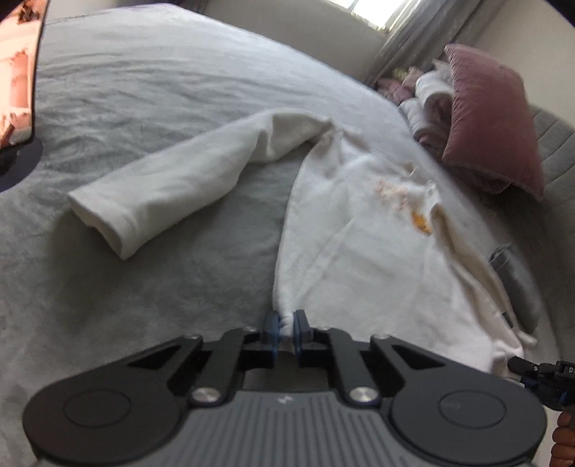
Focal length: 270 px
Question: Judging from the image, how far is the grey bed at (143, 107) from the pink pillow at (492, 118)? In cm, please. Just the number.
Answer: 92

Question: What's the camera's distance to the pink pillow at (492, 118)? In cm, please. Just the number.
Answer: 57

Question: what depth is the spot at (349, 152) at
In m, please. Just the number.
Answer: 0.39

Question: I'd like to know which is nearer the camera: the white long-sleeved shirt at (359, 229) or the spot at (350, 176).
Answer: white long-sleeved shirt at (359, 229)

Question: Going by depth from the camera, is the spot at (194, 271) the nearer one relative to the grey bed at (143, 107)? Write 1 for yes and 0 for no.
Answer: 1

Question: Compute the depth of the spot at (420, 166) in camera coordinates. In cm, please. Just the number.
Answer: 60

